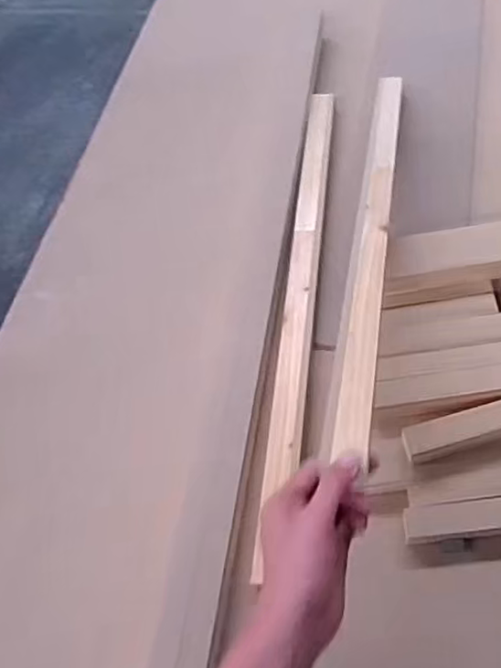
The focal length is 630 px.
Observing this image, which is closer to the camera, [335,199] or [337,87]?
[335,199]

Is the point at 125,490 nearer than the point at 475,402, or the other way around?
the point at 475,402

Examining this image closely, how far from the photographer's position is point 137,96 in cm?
108.7

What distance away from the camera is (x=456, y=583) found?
659mm

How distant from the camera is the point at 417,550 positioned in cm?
66.6

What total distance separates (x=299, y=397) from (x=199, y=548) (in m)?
0.20

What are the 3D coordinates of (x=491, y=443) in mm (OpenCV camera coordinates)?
(269, 122, 672)

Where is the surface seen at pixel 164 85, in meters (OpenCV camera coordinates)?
(-0.141, -0.427, 1.081)

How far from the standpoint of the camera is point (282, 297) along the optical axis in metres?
0.83

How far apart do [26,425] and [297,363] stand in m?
0.33

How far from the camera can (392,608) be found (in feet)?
2.16

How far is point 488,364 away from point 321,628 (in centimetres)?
37.2

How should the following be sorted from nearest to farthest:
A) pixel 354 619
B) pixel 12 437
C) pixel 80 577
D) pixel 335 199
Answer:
1. pixel 354 619
2. pixel 80 577
3. pixel 12 437
4. pixel 335 199

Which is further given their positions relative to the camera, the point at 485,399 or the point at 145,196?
the point at 145,196

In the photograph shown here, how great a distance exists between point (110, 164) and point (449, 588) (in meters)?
0.75

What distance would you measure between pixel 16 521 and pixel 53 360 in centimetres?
19.5

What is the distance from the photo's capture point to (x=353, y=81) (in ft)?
3.36

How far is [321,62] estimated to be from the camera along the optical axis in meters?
1.05

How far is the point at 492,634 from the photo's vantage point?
0.65 metres

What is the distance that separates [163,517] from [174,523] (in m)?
0.01

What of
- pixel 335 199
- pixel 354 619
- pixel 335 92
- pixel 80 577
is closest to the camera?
pixel 354 619

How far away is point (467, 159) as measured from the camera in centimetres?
89.5

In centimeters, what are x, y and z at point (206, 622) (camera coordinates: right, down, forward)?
(-3.7, 28.6, 67.2)
